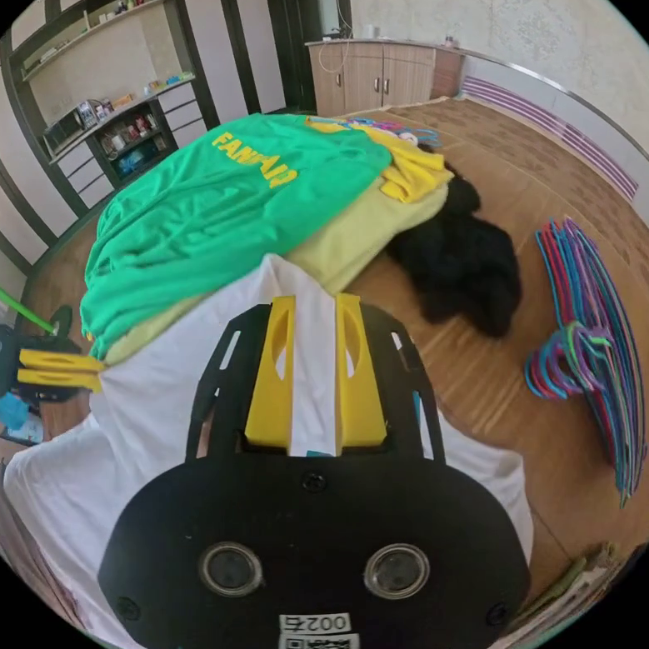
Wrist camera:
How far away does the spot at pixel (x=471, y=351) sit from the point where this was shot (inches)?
About 14.4 inches
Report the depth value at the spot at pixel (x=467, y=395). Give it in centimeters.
About 33.5 centimeters
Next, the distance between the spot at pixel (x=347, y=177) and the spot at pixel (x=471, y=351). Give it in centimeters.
About 38.1 centimeters
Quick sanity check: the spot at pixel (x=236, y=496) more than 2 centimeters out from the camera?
Yes
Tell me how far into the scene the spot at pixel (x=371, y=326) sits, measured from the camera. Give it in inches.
About 3.8 inches
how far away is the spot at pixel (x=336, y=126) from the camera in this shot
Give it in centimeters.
About 56.3 centimeters
